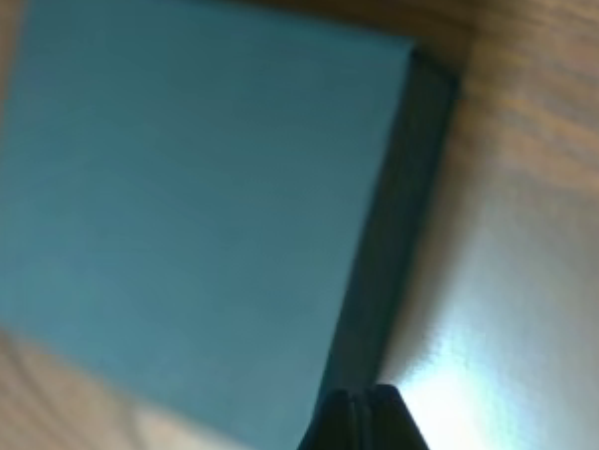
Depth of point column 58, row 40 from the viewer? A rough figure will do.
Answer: about 31 cm
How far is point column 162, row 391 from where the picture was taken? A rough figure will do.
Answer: about 30 cm
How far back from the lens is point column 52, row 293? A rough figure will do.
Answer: about 32 cm
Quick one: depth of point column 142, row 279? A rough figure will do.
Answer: about 30 cm
